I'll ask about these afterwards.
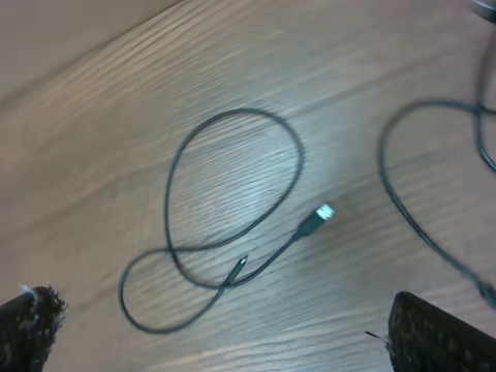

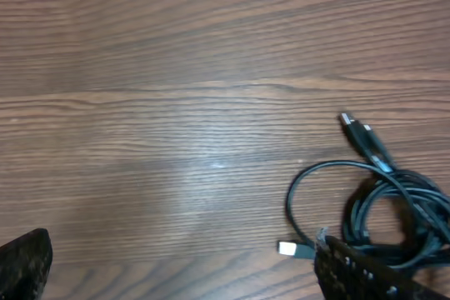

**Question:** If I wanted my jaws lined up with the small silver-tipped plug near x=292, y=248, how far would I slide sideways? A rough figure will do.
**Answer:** right by 9 cm

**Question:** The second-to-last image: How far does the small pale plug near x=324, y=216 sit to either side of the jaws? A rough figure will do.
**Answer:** right by 9 cm

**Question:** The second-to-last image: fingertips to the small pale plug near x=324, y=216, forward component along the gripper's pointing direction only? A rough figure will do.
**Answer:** 22 cm

